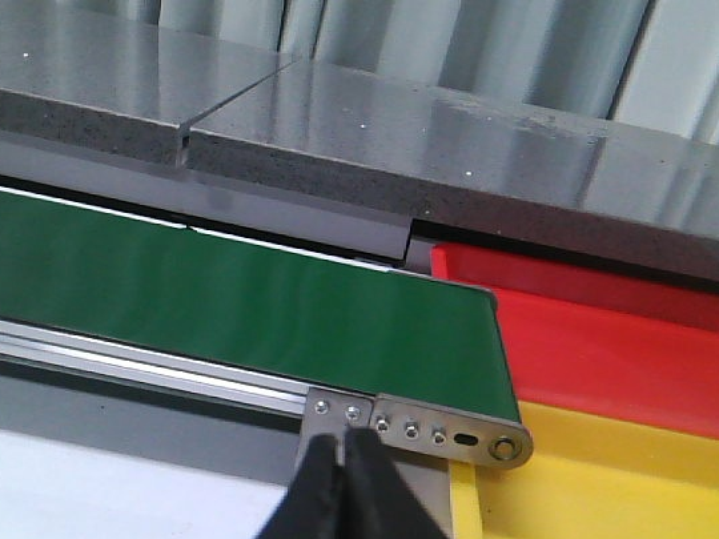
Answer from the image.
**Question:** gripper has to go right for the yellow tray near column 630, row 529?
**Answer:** yes

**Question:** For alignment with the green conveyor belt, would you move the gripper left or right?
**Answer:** left

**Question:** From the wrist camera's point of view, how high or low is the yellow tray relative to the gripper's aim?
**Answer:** down: 0.176 m

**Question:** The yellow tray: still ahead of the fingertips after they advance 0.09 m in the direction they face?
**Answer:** yes

